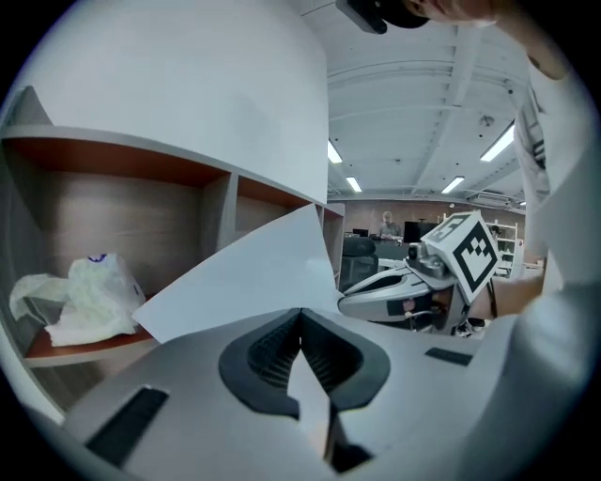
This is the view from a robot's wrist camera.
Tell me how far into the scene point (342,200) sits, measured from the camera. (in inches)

199.9 in

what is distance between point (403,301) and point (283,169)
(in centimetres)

49.5 cm

